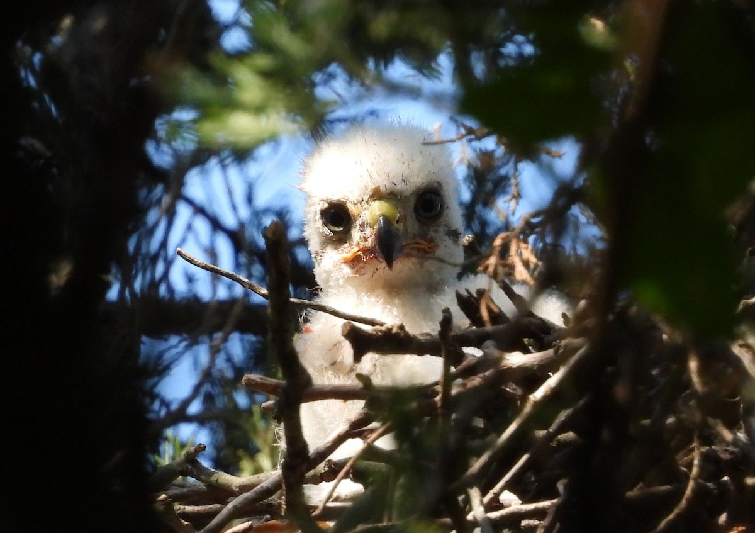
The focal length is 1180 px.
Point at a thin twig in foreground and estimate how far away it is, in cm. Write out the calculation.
Location: (265, 294)
Edges: (176, 252), (384, 324)
Size in pixels = sqrt((384 - 176)^2 + (324 - 252)^2) = 220 px
Real size: about 12.0 cm
Depth = focal length * real size / size in pixels = 1180 * 12.0 / 220 = 64.4 cm
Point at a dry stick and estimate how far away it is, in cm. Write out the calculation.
Location: (430, 340)
Edges: (348, 342), (540, 325)
Size in pixels = sqrt((540 - 348)^2 + (342 - 325)^2) = 193 px
Real size: about 9.6 cm
Depth = focal length * real size / size in pixels = 1180 * 9.6 / 193 = 58.7 cm
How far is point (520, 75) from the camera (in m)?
0.38
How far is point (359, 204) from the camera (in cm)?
86.8
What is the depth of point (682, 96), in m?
0.38
